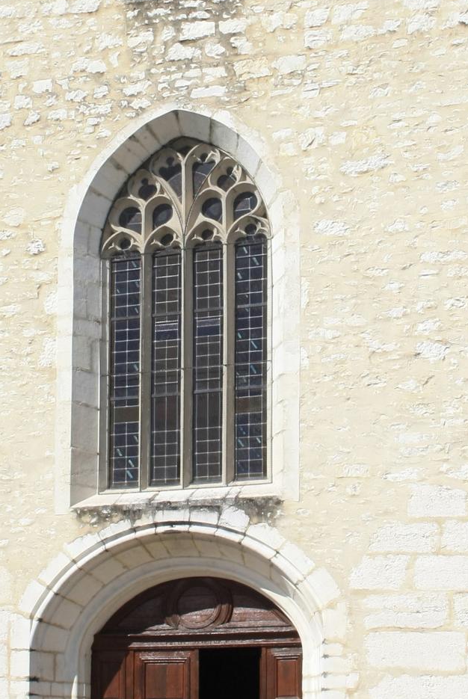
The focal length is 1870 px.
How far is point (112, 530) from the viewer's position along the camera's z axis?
1460 cm

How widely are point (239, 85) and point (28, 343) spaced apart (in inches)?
106

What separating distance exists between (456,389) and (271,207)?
215 centimetres

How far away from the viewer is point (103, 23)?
50.7 feet

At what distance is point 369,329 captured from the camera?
46.1ft

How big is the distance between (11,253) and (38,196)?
1.72 feet

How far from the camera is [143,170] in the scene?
15395mm

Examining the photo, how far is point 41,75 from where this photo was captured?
15.5 m

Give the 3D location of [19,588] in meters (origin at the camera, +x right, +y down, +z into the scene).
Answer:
(-1.69, 1.87, 14.75)

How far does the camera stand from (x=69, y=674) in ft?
49.3

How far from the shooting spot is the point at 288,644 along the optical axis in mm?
14607

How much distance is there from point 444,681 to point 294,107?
14.8ft

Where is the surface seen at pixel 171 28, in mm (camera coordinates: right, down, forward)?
(-508, -2618, 15181)

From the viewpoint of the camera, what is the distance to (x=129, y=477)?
1510cm

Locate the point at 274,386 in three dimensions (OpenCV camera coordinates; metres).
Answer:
(0.31, 0.29, 14.52)

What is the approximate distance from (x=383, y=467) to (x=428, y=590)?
3.10 ft

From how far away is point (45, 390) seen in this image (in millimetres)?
14994

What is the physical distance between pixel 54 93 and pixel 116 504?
3.48m
